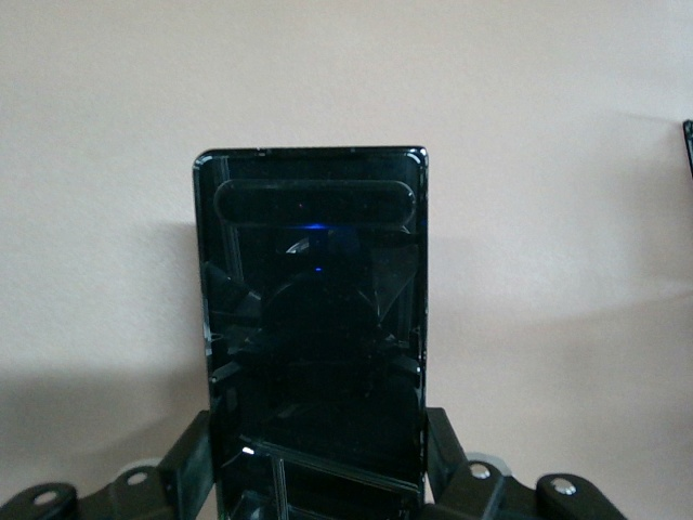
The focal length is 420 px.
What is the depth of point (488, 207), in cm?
25.1
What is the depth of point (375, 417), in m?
0.134
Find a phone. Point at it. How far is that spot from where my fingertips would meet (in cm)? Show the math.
Where the fingertips would meet: at (323, 423), depth ~ 16.4 cm
Phone: at (311, 233), depth ~ 12.6 cm
Ahead = object depth - fingertip depth = 12.6 - 16.4 = -3.8 cm
Right of the fingertips ~ -0.1 cm
Down from the fingertips ~ -7.2 cm
Distance = sqrt(ahead**2 + right**2 + down**2) = sqrt((-3.8)**2 + (-0.1)**2 + (-7.2)**2) = 8.1 cm
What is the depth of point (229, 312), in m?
0.131
